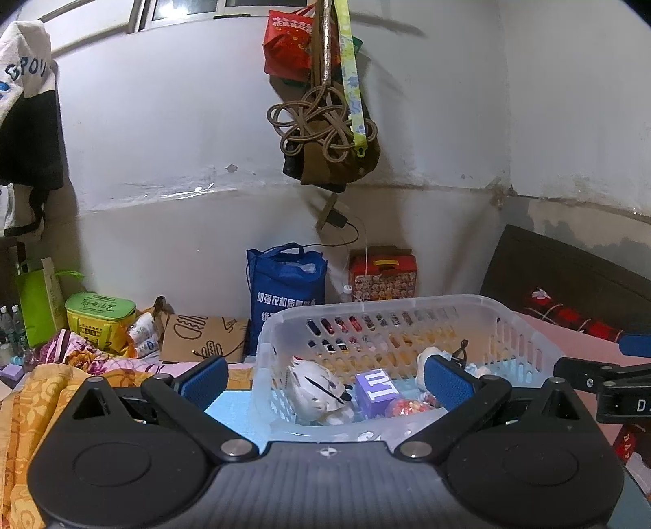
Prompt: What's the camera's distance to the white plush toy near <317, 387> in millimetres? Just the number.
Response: 275

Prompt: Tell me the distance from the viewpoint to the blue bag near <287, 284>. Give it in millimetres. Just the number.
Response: 904

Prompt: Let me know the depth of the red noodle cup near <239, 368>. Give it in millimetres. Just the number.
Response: not in the image

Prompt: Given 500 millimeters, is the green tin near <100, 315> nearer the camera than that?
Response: no

